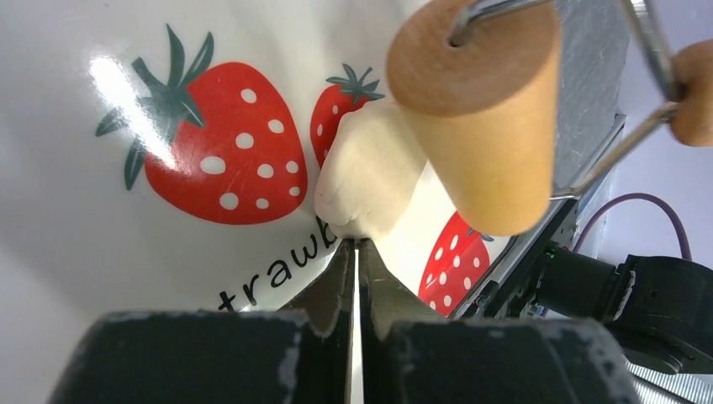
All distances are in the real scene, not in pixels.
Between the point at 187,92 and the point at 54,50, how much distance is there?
0.090ft

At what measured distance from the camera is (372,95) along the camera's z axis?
14.5 cm

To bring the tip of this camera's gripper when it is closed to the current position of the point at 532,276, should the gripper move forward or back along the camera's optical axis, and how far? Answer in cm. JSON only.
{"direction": "forward", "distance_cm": 20.2}

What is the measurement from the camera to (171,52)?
9.1cm

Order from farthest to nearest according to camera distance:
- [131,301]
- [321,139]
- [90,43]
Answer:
[321,139] > [131,301] > [90,43]

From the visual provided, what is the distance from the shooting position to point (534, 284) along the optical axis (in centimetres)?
35.3

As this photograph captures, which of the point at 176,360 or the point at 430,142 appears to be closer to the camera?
the point at 176,360

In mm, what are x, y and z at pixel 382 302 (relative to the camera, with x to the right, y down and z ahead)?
(5, 23, 85)

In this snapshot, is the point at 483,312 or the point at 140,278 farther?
the point at 483,312

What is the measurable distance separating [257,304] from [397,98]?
88 millimetres

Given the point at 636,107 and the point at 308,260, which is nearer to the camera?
the point at 308,260

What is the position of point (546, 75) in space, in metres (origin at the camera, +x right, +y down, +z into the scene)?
(0.040, -0.028, 0.079)

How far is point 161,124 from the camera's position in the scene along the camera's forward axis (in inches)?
3.69

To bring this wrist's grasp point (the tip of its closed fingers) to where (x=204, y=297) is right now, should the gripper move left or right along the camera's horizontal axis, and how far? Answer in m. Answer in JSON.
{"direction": "left", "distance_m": 0.048}

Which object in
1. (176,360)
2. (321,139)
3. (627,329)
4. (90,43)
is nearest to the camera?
(176,360)

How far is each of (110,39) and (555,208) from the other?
405 millimetres

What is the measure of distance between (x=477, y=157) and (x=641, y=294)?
289 mm

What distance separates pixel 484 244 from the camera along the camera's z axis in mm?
252

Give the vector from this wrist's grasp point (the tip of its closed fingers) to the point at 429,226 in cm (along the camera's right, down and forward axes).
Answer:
(3.9, -0.6, 5.3)

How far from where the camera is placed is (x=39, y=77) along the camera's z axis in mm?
75

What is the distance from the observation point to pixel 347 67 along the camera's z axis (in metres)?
0.132

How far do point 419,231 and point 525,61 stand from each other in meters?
0.126

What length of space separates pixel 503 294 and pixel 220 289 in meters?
0.273

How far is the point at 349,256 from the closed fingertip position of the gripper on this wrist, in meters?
0.025

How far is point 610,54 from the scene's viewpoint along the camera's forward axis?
1.246 ft

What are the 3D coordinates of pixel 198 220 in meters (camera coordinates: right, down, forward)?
(-0.049, 0.005, 0.108)

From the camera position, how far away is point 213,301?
0.119 meters
